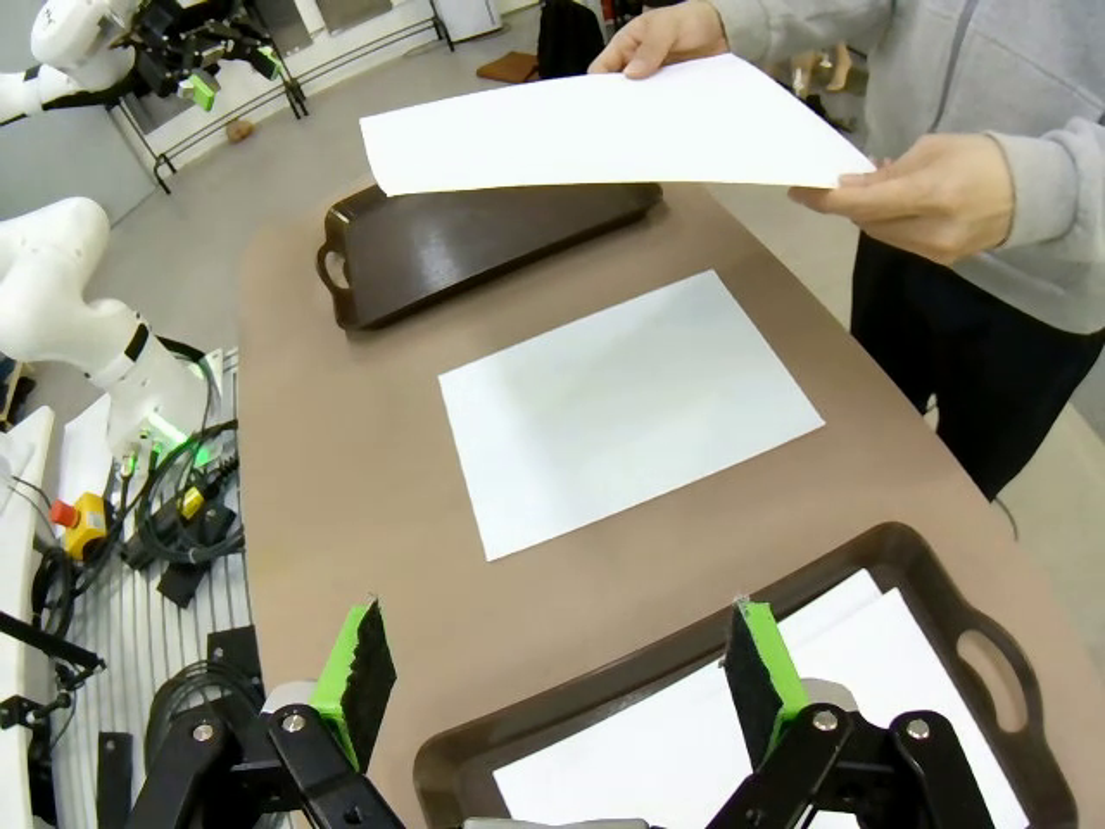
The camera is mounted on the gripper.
Next: the tray located at [454, 764] or the sheet located at [662, 389], which is closer to the camera?
The tray, I think.
How long is the sheet located at [662, 389] in reality? No need to be exact.
close to 29cm
Between the sheet located at [662, 389] and the tray located at [454, 764], what's the distance? No need to be exact.
They're about 35cm apart.
